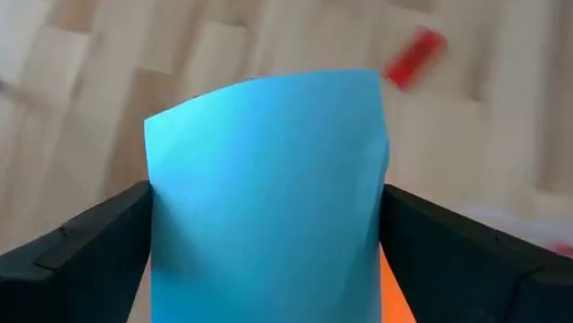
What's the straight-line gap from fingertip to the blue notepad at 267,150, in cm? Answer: Approx. 3.1 centimeters
